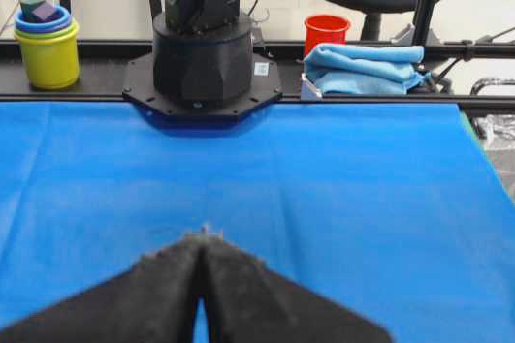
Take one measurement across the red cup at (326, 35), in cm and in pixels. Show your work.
Physical size ≈ 6.0 cm
Edge pixels: (305, 35), (346, 35)
Apparent size = 346 − 305 = 41 px
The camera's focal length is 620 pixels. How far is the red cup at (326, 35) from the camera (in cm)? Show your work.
Depth = focal length × physical size ÷ apparent size = 620 × 6.0 ÷ 41 = 90.7 cm
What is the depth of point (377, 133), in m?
0.757
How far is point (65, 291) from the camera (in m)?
0.539
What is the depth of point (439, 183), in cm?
67.1
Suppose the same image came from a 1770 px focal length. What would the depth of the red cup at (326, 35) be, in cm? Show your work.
Depth = focal length × physical size ÷ apparent size = 1770 × 6.0 ÷ 41 = 259.0 cm
